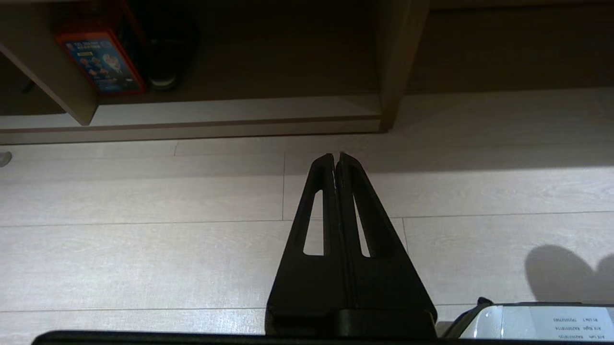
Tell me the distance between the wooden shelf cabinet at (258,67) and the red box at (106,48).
about 0.377 meters
